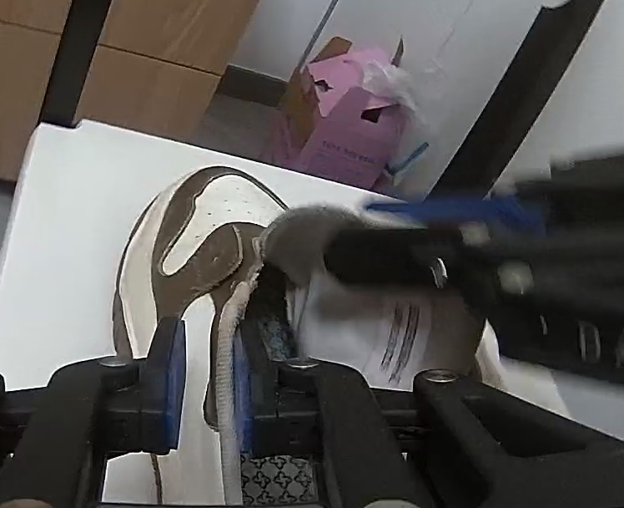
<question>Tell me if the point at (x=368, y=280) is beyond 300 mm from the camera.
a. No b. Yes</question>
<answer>a.</answer>
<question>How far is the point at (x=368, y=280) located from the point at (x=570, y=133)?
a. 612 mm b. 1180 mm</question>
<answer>a.</answer>
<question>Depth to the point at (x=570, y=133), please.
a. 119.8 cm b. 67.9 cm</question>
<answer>b.</answer>
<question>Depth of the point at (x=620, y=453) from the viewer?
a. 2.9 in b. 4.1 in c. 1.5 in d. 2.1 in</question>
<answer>a.</answer>
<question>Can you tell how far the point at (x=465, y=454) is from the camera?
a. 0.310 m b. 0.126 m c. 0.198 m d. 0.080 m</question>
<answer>d.</answer>
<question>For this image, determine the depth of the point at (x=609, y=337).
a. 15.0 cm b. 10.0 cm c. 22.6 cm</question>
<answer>b.</answer>
